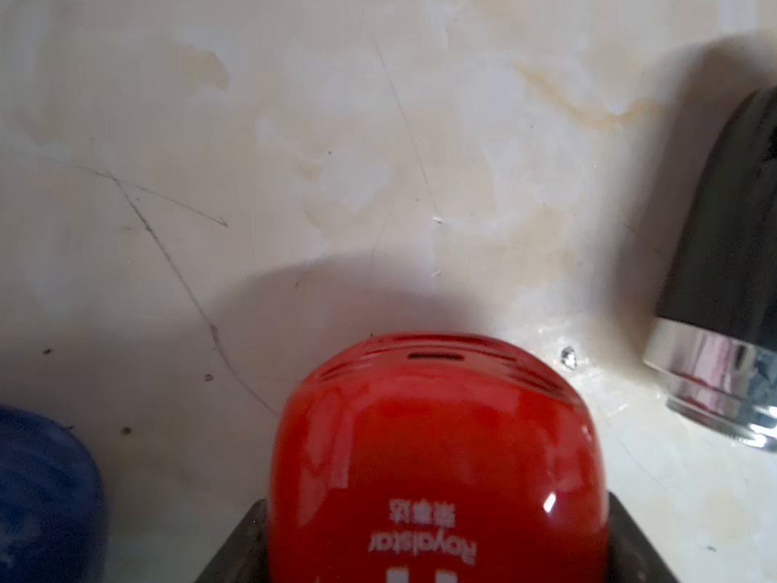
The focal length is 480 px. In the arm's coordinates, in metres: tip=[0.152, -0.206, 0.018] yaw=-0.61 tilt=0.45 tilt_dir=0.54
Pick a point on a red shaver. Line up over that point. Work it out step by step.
Red shaver: at (436, 433)
Going straight down, the gripper lands at: (423, 533)
Offset right in the image ≈ -0.003 m
Offset up in the image ≈ 0.029 m
Image right, in the arm's axes = (cos(yaw), sin(yaw)) = (cos(-0.61), sin(-0.61)) = (0.820, -0.573)
Image up, in the arm's axes = (-sin(yaw), cos(yaw)) = (0.573, 0.820)
Move = offset right × image right + offset up × image up = -0.003 × (0.820, -0.573) + 0.029 × (0.573, 0.820) = (0.014, 0.025) m
Goal = tip + move = (0.152, -0.206) + (0.014, 0.025) = (0.166, -0.181) m
Length of the move = √(0.014² + 0.025²) = 0.029 m
Lined up before the move (within 0.02 m)? 0.029 ≥ 0.02, so no
